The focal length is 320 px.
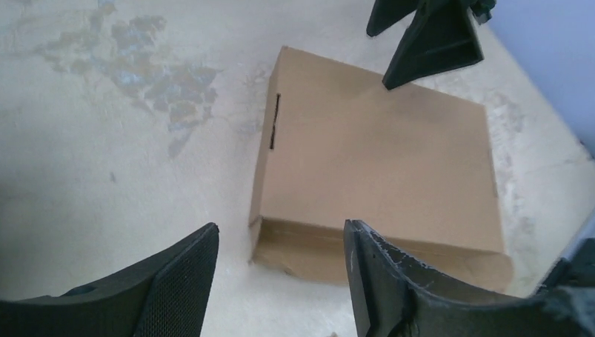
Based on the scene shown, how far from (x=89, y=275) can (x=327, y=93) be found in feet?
0.885

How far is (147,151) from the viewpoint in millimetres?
314

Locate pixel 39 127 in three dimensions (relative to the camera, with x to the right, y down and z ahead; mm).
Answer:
(-236, -37, 293)

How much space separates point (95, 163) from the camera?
0.297 metres

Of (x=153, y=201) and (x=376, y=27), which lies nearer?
(x=153, y=201)

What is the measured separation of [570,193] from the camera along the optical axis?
0.480m

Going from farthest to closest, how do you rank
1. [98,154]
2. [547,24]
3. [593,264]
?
[547,24] → [593,264] → [98,154]

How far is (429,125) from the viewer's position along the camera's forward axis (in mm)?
351

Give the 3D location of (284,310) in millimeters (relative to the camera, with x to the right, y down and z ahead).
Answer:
(-12, 136, 303)

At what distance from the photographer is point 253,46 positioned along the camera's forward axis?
1.291 feet

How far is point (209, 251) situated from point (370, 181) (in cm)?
20.5

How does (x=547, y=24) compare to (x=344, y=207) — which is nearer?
(x=344, y=207)

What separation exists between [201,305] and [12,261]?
235 mm

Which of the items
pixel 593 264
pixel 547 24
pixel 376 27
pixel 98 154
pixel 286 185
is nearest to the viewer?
pixel 286 185

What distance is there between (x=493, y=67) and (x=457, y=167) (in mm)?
289

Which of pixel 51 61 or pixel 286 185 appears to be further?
pixel 51 61

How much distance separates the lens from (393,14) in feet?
1.055

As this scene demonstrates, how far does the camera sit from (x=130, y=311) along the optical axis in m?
0.070

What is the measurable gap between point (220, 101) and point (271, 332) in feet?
0.795

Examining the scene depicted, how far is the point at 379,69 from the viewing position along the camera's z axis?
17.47 inches

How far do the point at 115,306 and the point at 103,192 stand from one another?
10.48 inches

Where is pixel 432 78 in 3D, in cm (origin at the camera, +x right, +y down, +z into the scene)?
(20.1, -13.3, 47.2)

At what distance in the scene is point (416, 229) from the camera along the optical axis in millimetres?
302
